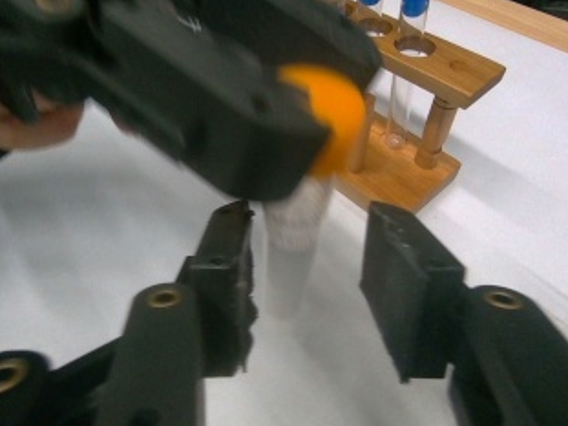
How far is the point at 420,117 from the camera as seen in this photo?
31.5 cm

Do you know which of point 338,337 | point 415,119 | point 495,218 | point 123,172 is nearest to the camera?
point 338,337

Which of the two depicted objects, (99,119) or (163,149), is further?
(99,119)

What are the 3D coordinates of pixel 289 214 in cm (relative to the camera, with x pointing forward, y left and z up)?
(9.3, -0.1, 0.0)

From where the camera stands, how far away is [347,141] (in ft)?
0.225

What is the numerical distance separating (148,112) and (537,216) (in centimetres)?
26.5

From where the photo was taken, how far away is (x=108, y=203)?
0.875 ft

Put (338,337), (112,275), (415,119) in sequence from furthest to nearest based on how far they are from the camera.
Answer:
1. (415,119)
2. (112,275)
3. (338,337)

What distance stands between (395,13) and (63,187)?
1.179ft

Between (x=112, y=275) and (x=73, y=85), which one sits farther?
(x=112, y=275)

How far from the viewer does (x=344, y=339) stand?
0.209m

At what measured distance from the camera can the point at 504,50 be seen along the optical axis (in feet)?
1.217

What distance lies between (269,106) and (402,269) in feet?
0.136

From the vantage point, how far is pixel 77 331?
212 millimetres

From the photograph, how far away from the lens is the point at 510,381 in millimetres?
50

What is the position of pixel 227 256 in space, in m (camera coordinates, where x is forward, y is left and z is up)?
(0.078, 0.011, -0.009)

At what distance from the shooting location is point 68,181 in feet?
0.917

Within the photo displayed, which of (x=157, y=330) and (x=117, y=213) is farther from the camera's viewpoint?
(x=117, y=213)

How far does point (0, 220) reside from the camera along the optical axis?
25.9cm

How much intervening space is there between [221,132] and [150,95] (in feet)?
0.046

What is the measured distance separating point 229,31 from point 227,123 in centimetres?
3.8

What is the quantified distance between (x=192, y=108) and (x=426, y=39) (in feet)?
0.666

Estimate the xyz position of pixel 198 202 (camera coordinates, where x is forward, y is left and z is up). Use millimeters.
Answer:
(266, 58, 7)
